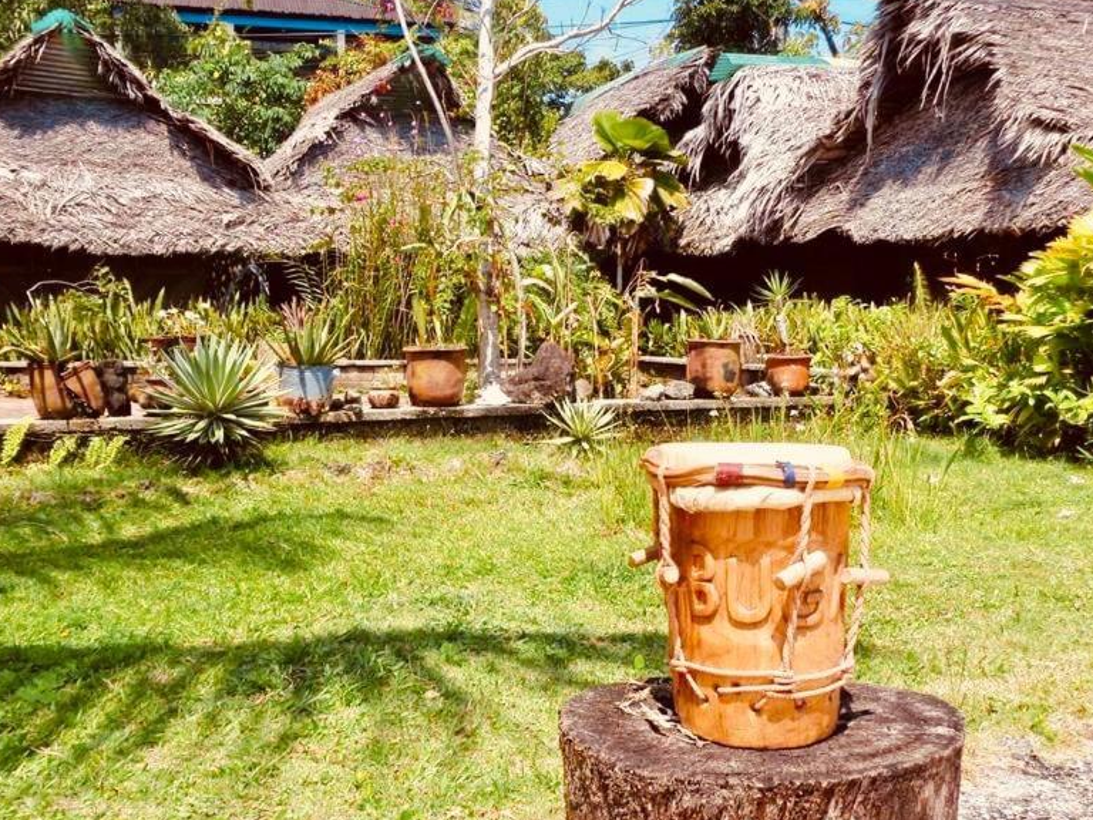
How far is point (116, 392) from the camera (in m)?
7.371
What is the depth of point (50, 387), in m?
7.156
